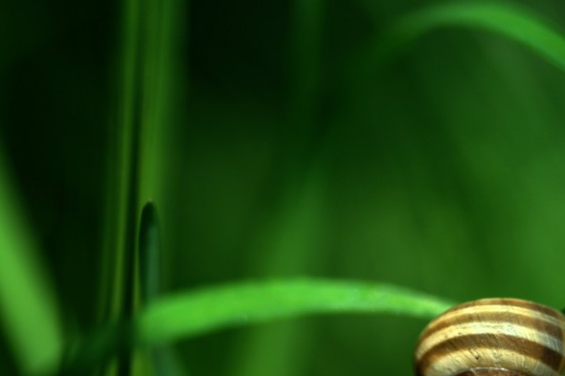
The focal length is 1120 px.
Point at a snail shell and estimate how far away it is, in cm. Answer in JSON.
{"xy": [499, 358], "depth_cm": 11.6}
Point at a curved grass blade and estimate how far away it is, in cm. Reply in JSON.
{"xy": [276, 306], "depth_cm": 10.9}
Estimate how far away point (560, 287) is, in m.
0.176
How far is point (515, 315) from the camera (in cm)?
11.1
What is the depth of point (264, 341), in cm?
16.0
